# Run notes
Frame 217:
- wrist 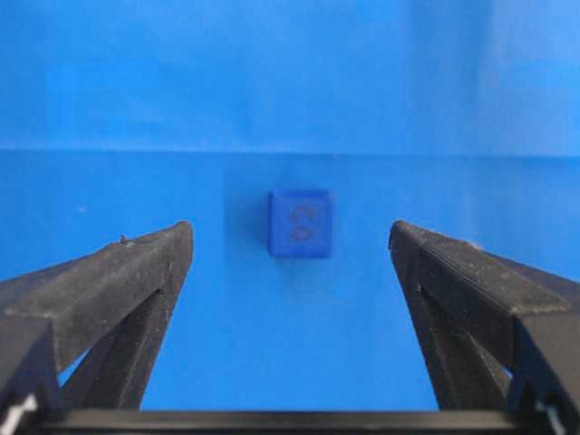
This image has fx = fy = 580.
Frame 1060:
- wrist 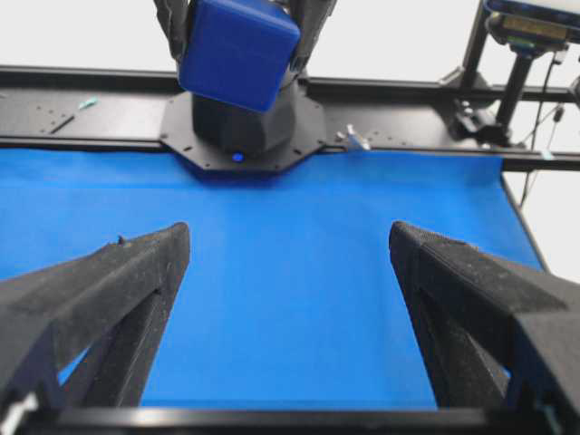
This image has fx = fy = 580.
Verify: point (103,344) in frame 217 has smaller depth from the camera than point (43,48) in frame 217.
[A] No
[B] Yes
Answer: [B]
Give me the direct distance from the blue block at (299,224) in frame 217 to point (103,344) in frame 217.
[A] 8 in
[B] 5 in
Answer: [A]
